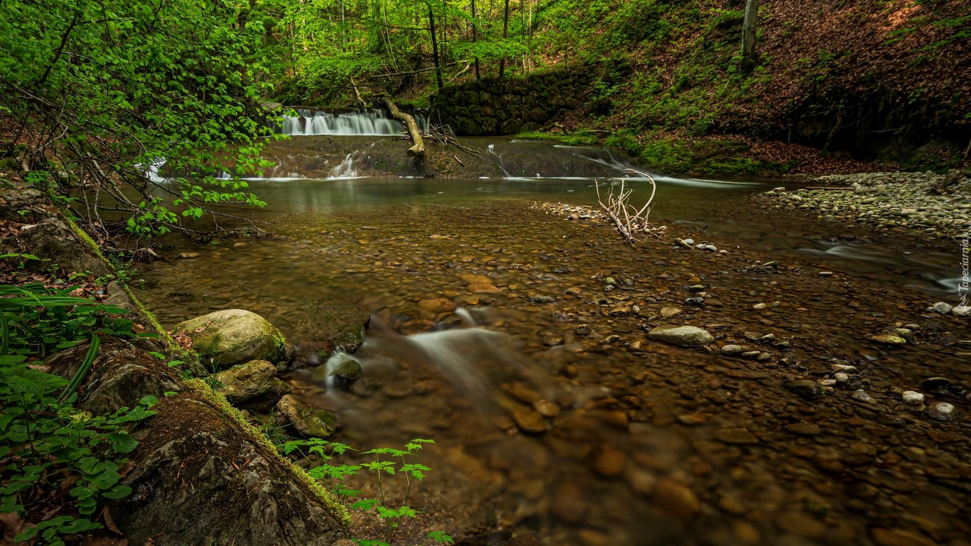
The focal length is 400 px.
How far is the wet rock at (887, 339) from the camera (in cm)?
323.2
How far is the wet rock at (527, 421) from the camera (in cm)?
266.6
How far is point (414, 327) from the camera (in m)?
3.811
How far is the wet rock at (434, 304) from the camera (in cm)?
417.2
